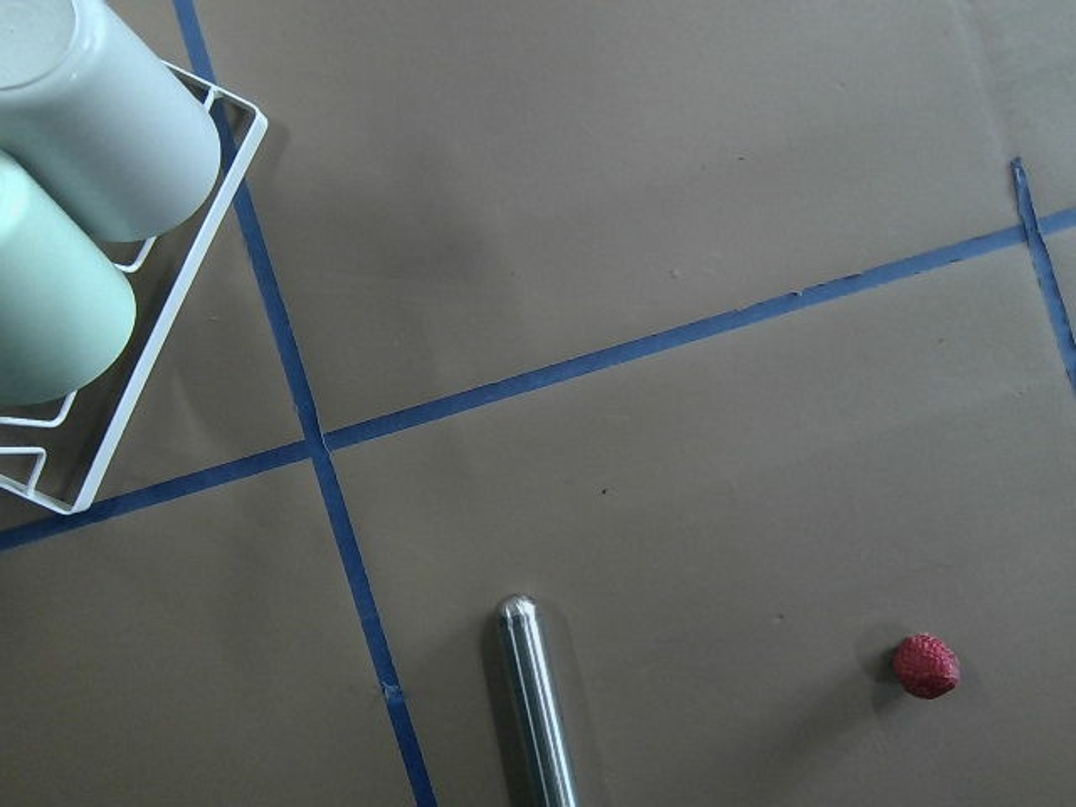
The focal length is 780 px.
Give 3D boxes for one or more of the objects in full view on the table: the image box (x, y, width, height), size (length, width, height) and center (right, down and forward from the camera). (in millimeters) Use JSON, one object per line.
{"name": "red raspberry", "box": [893, 634, 67, 65], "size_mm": [28, 25, 29], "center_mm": [196, 133, 399]}

